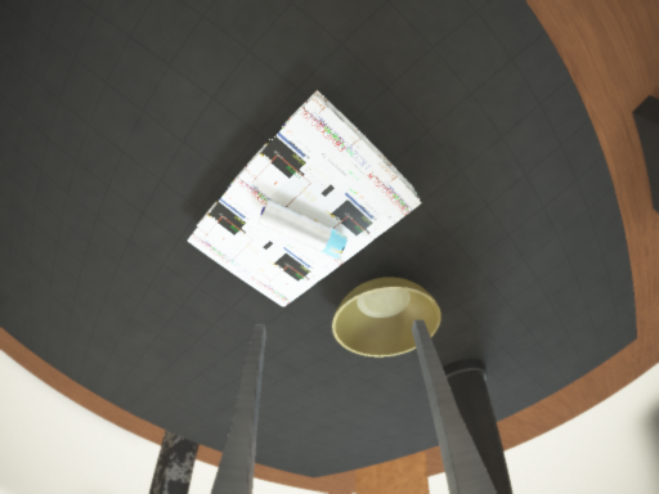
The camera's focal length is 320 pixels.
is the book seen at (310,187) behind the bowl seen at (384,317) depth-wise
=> No
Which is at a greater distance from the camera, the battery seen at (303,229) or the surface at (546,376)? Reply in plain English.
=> Between the battery seen at (303,229) and the surface at (546,376), the greater distance from the camera belongs to the surface at (546,376).
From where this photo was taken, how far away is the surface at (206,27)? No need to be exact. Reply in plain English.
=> Judging by eye, the surface at (206,27) is 187 mm from the camera.
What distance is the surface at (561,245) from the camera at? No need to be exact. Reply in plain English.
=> From the viewpoint of this photo, the surface at (561,245) is 299 mm away.
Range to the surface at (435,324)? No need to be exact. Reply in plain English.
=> The surface at (435,324) lies at roughly 315 mm from the camera.
